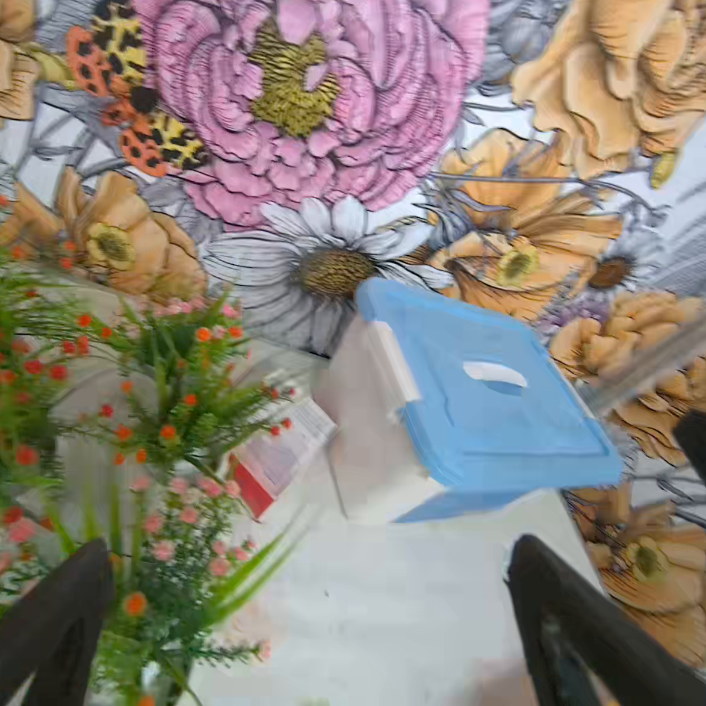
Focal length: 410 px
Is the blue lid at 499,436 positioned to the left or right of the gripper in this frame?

Right.

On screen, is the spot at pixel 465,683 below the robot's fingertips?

Yes.

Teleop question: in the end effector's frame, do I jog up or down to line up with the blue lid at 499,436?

Down.

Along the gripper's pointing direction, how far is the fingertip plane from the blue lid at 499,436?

25.2 cm.

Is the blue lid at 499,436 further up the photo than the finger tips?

Yes.

